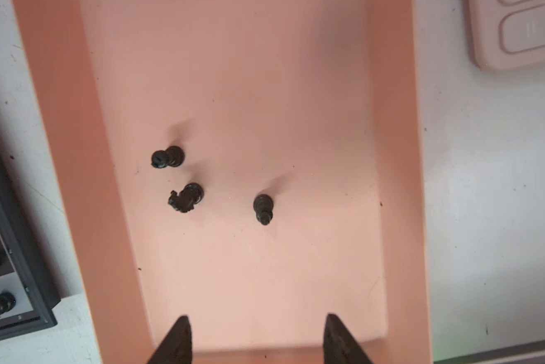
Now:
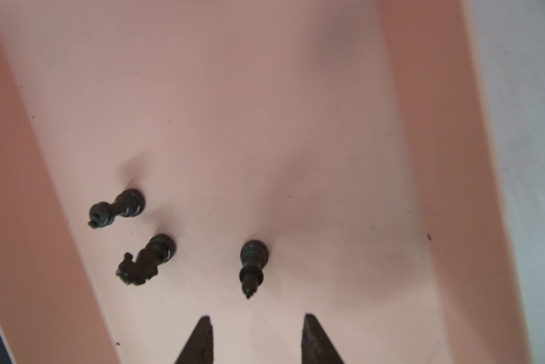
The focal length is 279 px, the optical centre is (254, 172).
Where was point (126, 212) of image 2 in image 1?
[171, 162]
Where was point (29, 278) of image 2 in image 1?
[89, 202]
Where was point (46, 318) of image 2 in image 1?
[97, 235]
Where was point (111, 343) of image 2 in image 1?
[134, 268]
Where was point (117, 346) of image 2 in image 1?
[139, 271]
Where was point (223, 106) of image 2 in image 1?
[255, 96]
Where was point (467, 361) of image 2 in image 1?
[394, 286]
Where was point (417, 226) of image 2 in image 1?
[374, 196]
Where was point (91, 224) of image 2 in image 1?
[153, 165]
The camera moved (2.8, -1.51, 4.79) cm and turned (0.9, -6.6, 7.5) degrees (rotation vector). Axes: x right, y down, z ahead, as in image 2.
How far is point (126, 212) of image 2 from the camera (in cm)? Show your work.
Same point in image 1: (171, 162)
Lens distortion: small
Corrected for the turn = (171, 162) rotated by (-0.9, 6.6, -7.5) degrees = (205, 175)
Parallax in x = 205 - 126 = 79 px
Pixels from centre = 205 - 254 = -49 px
Depth = (focal length × move right - pixels from centre × move ahead) / parallax = (279 × 2.8 - (-49) × 4.79) / 79 = (781.2 - (-234.71)) / 79 = 1015.91 / 79 = 12.9 cm
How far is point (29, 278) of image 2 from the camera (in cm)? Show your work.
Same point in image 1: (89, 202)
Lens distortion: small, but non-square pixels can throw off triangulation
Depth by eye ≈ 12.9 cm
